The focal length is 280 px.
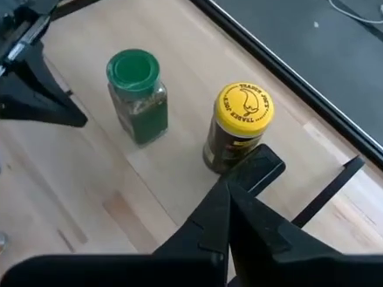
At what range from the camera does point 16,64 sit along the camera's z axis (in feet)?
0.809

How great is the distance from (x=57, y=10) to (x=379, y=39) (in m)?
1.952

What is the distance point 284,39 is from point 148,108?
165.1cm

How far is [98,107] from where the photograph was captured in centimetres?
34.5

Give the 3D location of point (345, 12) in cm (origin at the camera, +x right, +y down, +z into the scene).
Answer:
(100.6, -85.2, 179.8)

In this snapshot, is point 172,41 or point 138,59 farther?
point 172,41

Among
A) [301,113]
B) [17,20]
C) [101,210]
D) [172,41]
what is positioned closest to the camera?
[17,20]

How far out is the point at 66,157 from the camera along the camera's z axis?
46.8 centimetres

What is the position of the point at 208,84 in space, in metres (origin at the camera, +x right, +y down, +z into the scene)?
(0.022, -0.077, 0.369)

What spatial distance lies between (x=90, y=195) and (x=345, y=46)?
177.8cm

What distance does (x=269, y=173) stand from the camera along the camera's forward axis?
23.9cm

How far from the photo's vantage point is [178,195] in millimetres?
306

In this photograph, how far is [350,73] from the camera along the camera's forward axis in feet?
5.231

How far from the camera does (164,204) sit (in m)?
0.301

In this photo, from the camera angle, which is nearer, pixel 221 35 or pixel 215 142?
pixel 215 142

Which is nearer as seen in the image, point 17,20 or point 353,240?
point 17,20

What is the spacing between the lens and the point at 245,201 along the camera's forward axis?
86 mm

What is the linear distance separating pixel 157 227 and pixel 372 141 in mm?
410

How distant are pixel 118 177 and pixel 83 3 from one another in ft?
0.856

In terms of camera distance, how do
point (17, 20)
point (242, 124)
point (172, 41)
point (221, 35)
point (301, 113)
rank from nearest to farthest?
point (242, 124), point (17, 20), point (172, 41), point (301, 113), point (221, 35)

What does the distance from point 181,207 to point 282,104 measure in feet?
1.095

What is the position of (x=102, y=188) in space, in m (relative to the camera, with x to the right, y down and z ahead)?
(-0.140, 0.072, 0.450)

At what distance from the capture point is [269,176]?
23.8cm
